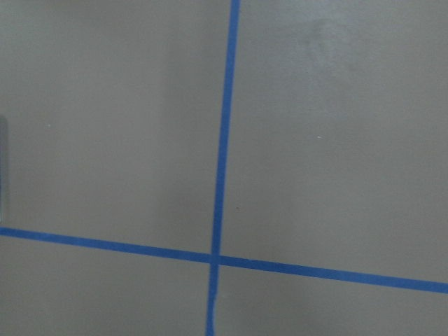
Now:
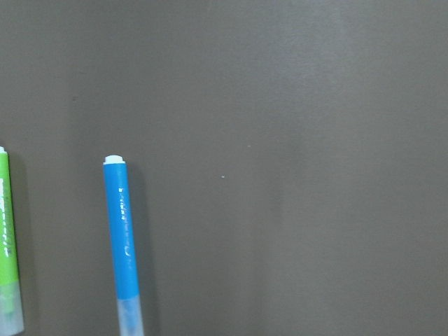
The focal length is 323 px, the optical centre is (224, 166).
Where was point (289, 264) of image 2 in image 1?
[83, 180]
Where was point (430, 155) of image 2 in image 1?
[170, 118]
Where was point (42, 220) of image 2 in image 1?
out of view
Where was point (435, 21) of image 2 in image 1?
[183, 32]
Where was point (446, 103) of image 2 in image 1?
[183, 85]
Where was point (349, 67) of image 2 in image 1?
[128, 61]
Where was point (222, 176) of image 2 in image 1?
[50, 125]
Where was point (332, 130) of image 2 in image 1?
[115, 100]
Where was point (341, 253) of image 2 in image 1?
[112, 175]
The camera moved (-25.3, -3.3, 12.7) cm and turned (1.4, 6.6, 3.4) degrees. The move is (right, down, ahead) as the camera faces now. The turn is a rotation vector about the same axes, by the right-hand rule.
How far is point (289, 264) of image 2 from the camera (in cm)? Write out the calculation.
In image 1: (83, 180)
Lens distortion: small
Corrected for the turn = (83, 180) rotated by (-1.4, -6.6, -3.4) degrees = (37, 199)
Disparity in x = 37 - 289 = -252 px
Pixels from centre = 37 - 224 = -187 px
Depth = (focal length * move right - pixels from centre * move ahead) / disparity = (323 * (-25.3) - (-187) * 12.7) / (-252) = (-8171.9 - (-2374.9)) / (-252) = -5797 / (-252) = 23.0 cm
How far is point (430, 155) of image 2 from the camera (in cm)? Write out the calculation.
In image 1: (170, 118)
Lens distortion: small
Corrected for the turn = (170, 118) rotated by (-1.4, -6.6, -3.4) degrees = (128, 129)
Disparity in x = 128 - 430 = -302 px
Pixels from centre = 128 - 224 = -96 px
Depth = (focal length * move right - pixels from centre * move ahead) / disparity = (323 * (-25.3) - (-96) * 12.7) / (-302) = (-8171.9 - (-1219.2)) / (-302) = -6952.7 / (-302) = 23.0 cm
